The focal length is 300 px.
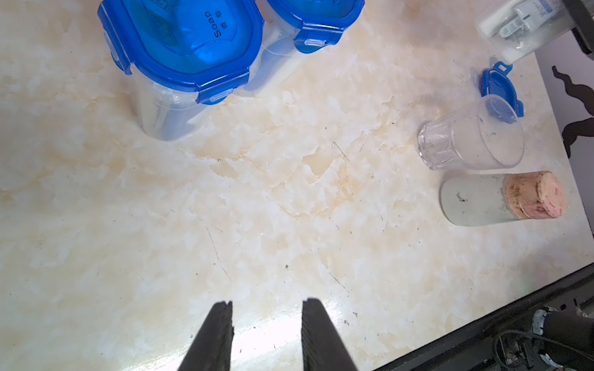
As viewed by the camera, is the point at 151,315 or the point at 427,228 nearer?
the point at 151,315

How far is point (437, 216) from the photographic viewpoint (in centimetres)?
43.3

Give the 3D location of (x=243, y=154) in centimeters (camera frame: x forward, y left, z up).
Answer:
(30.8, 5.8, 3.1)

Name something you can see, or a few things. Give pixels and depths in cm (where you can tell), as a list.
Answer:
- loose blue lid (500, 89)
- toothpaste tube (538, 7): 31.3 cm

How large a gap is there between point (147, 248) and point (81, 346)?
8.0 centimetres

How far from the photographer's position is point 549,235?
0.546m

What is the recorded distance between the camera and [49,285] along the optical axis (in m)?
0.220

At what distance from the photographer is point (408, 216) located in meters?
0.409

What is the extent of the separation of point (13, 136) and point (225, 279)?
0.213m

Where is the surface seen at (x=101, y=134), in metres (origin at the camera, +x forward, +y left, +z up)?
(0.244, 0.174, 0.043)

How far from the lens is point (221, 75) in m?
0.155

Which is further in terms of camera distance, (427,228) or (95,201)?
(427,228)

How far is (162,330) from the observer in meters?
0.257

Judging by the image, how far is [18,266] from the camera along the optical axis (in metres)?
0.211

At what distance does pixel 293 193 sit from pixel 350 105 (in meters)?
0.138

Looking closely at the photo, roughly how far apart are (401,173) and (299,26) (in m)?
0.275

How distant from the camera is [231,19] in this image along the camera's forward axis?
16.0cm

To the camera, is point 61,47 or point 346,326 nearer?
point 61,47
